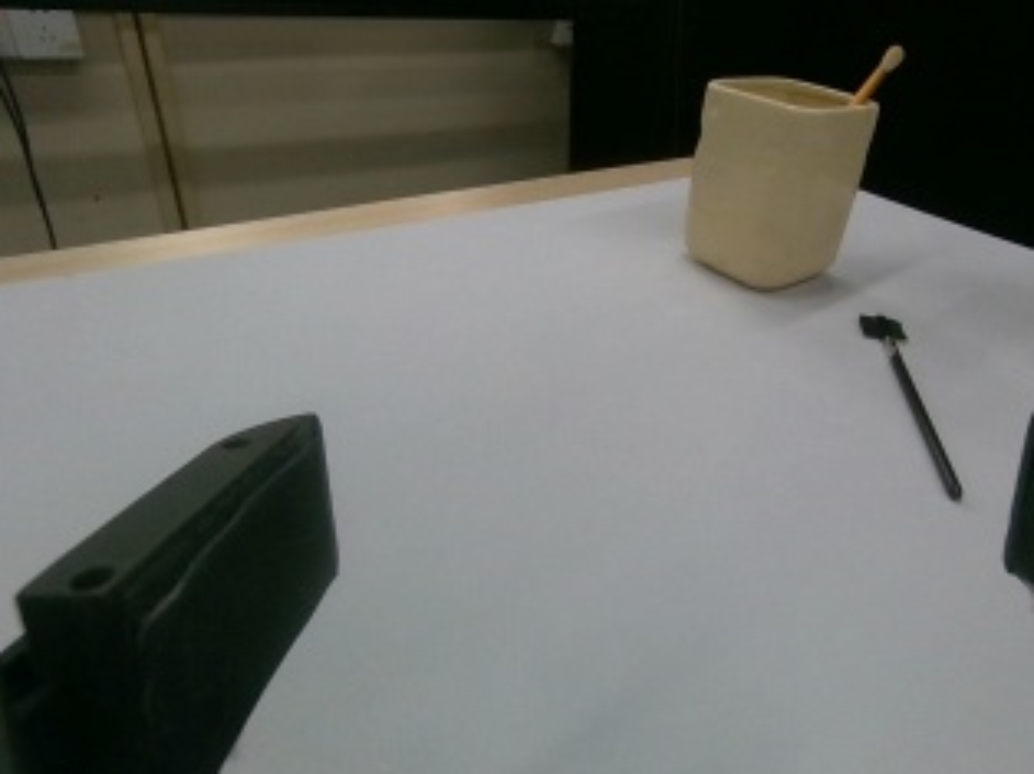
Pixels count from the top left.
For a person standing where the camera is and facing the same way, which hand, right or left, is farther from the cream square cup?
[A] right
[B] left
[B] left

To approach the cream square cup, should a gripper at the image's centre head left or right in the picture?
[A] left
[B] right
[B] right

